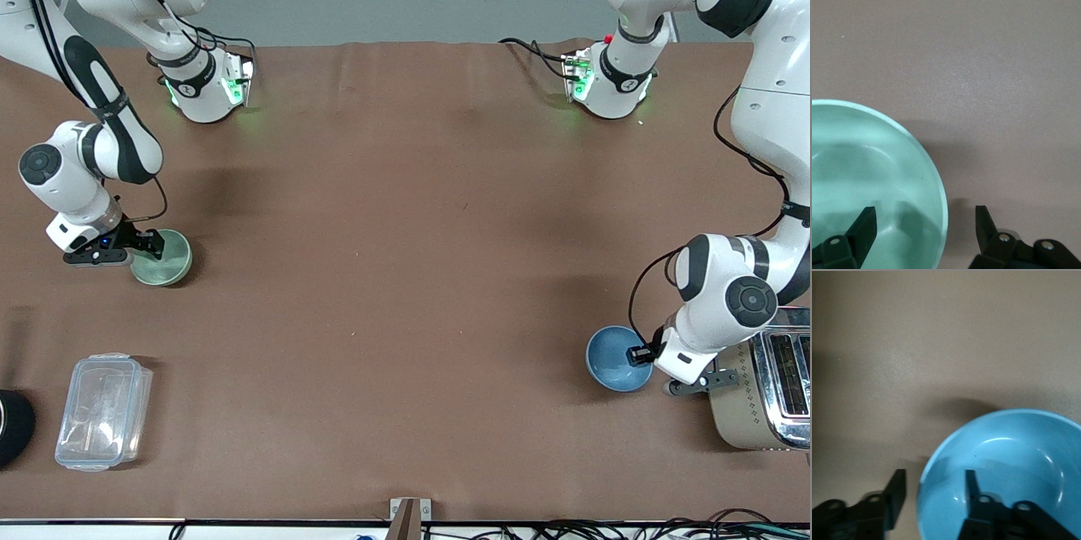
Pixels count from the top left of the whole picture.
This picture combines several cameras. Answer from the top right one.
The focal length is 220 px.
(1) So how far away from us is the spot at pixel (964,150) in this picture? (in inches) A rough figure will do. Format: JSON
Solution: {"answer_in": 6}
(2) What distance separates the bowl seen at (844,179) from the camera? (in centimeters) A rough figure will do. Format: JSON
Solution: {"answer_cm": 15}
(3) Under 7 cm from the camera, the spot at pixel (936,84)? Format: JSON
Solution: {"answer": false}
